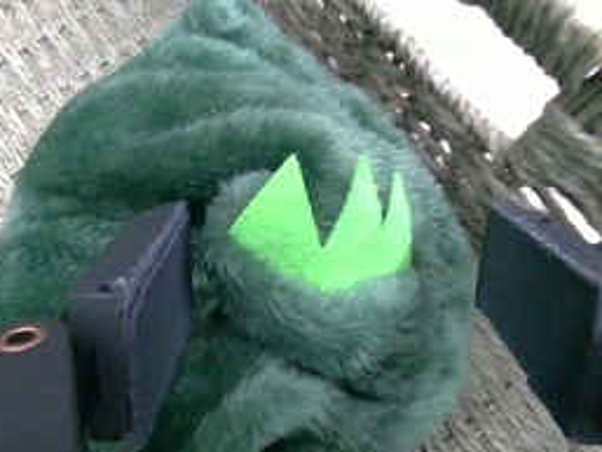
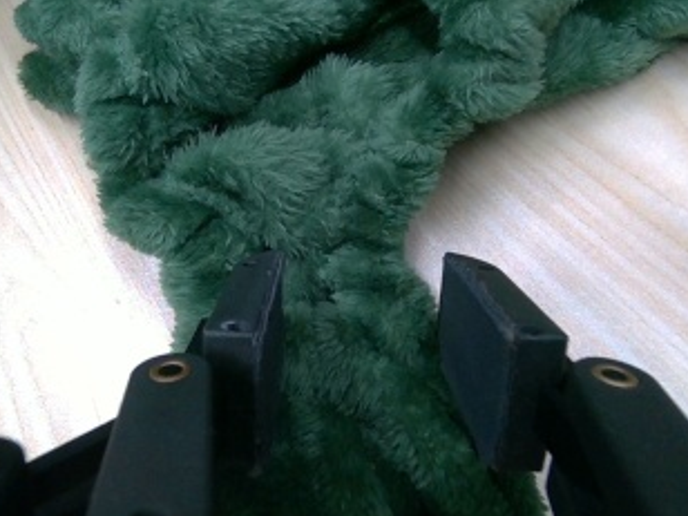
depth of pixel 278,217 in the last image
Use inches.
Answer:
I'd estimate 4.0 inches.
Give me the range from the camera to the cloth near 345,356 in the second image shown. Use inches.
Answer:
I'd say 3.7 inches.
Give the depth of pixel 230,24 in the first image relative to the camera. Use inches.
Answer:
Pixel 230,24 in the first image sits about 4.9 inches away.
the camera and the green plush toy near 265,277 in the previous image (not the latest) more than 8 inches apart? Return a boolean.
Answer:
False
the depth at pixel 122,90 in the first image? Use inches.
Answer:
4.4 inches from the camera.
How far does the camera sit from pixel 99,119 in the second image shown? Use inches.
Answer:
That's 4.1 inches.
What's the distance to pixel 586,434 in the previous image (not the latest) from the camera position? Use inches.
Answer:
Estimated at 2.9 inches.
